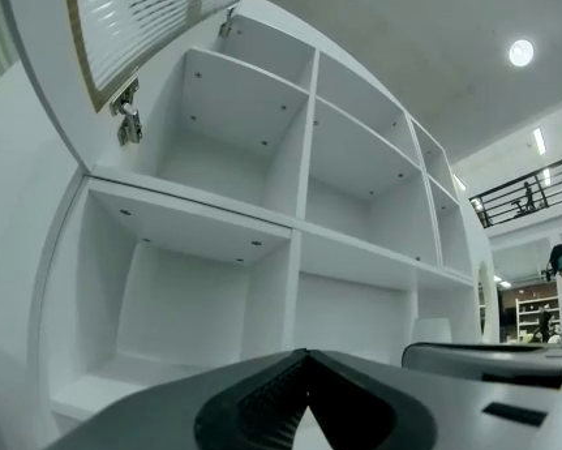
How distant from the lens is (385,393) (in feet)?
0.161

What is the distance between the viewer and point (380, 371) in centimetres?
6.7

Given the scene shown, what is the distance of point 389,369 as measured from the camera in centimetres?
6.7

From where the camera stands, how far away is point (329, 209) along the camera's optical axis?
643mm

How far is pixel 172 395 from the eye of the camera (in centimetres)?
5.4

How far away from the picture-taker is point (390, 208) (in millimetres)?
610

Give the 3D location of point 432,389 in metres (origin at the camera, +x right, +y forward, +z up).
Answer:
(0.054, 0.044, -0.059)

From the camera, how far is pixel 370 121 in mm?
662

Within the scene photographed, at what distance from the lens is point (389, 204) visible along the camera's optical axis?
0.620m

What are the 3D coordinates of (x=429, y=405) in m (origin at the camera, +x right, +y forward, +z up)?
(0.047, 0.037, -0.058)

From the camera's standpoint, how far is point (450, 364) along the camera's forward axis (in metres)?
0.065
